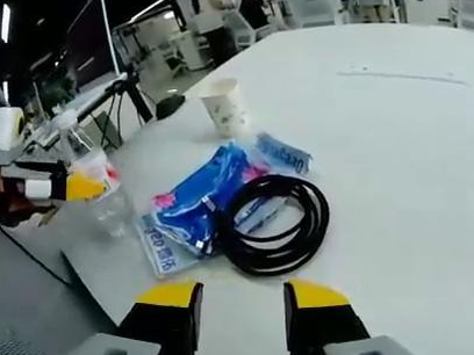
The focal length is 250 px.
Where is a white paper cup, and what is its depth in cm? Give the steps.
Location: (220, 96)
Edge pixels: (210, 116), (241, 101)
Span in pixels = √((241 - 210)² + (116 - 101)²) = 34 px
Physical span ≈ 5.2 cm
Depth = focal length × physical span / span in pixels = 250 × 5.2 / 34 = 38.2 cm
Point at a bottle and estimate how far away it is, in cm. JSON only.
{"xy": [83, 157], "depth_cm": 24.4}
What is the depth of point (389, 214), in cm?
20.0
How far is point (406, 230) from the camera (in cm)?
17.9
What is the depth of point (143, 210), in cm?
33.3
